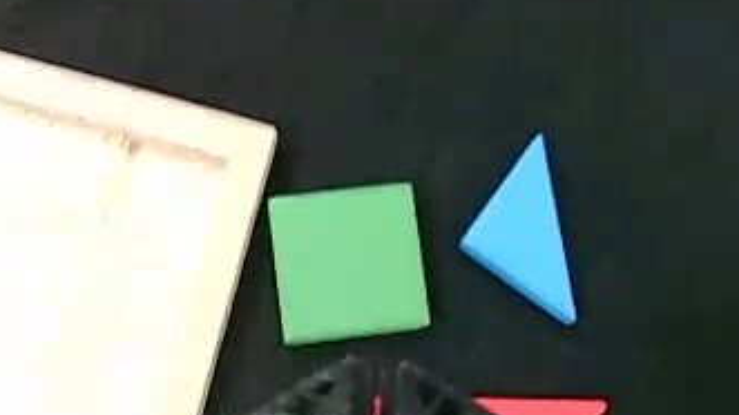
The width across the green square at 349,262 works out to 3.6 centimeters.
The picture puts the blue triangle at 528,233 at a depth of 25.0 centimeters.
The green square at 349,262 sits 24.3 centimeters from the camera.
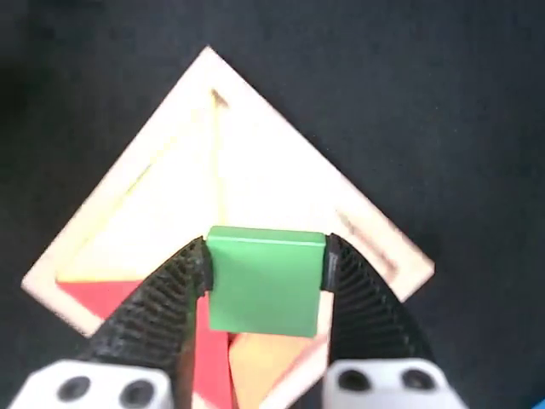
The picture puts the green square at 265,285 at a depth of 12.6 centimeters.
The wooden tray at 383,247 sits 15.9 centimeters from the camera.
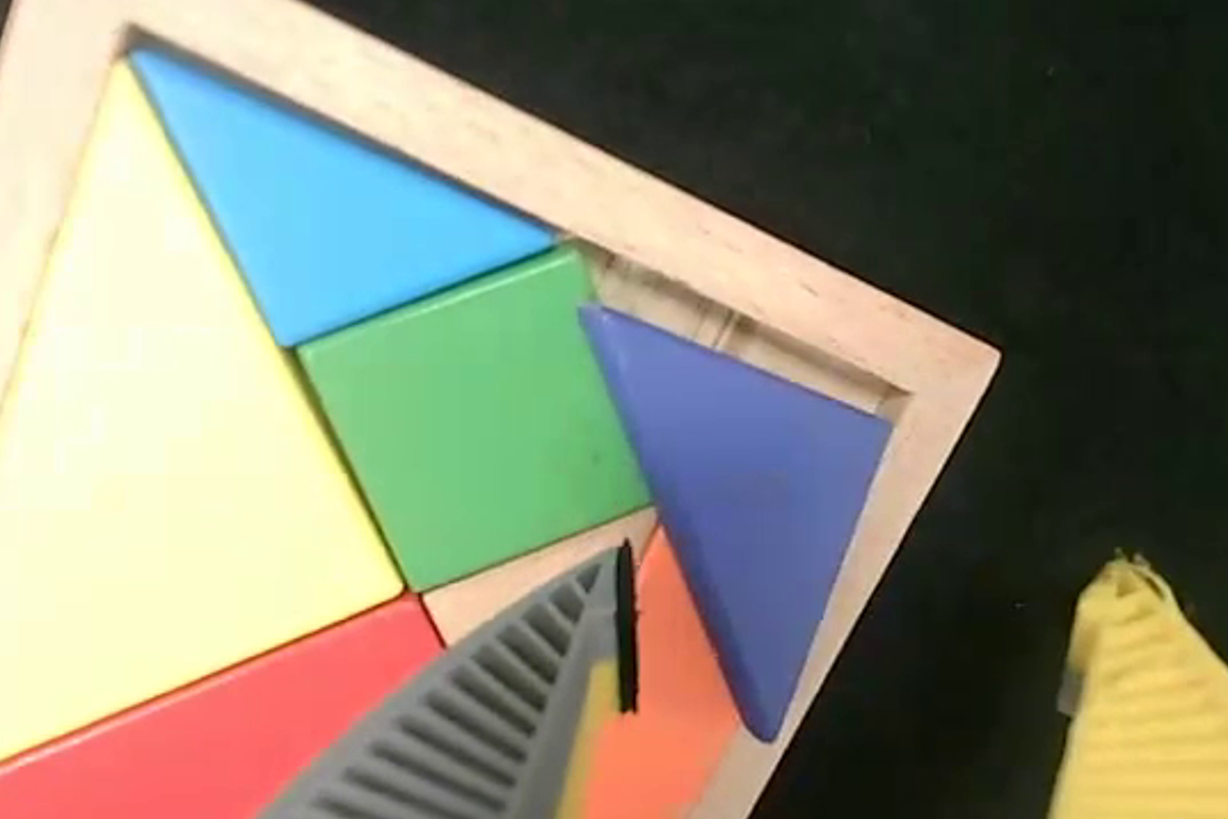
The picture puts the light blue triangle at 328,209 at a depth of 11.7 centimeters.
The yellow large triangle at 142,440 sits 12.2 centimeters from the camera.
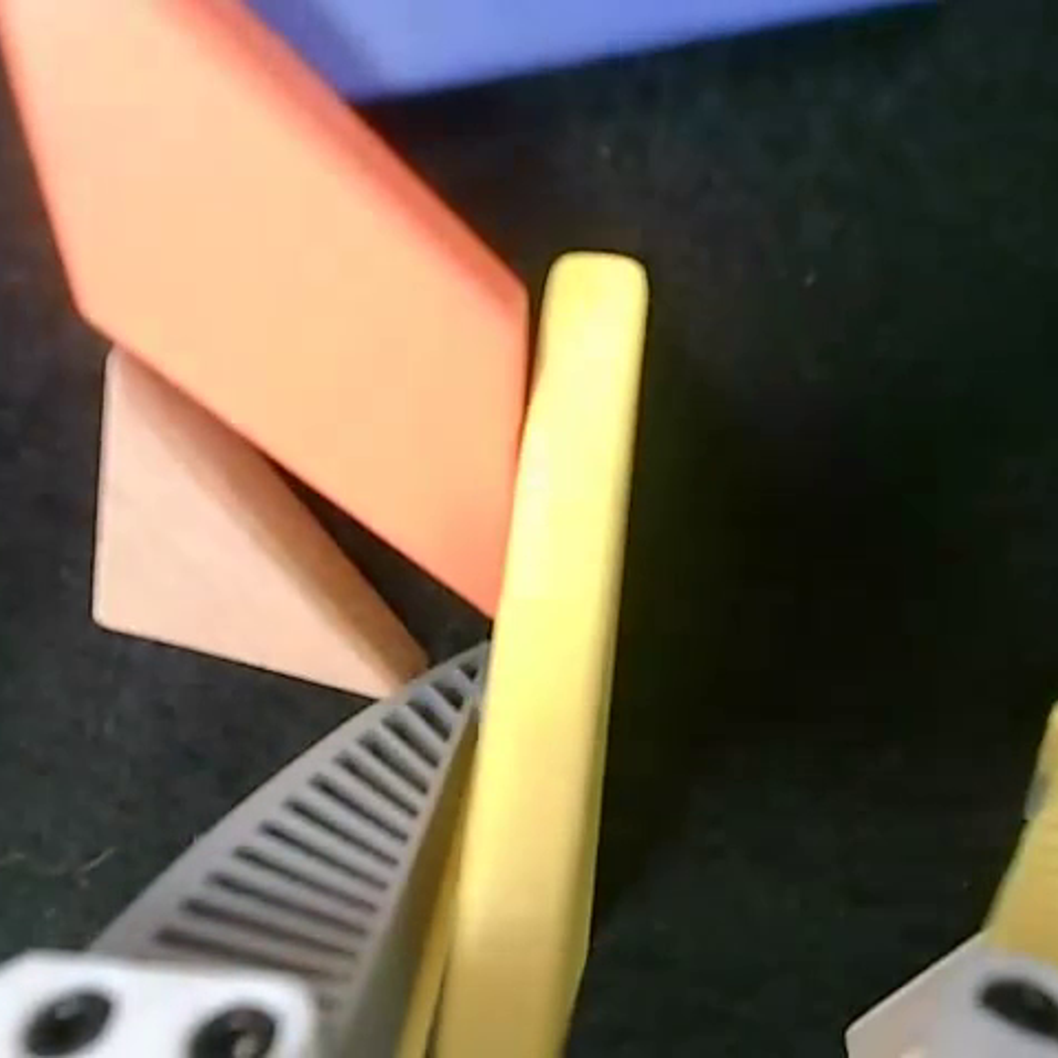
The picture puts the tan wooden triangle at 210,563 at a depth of 10.2 centimeters.
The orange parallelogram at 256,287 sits 7.9 centimeters from the camera.
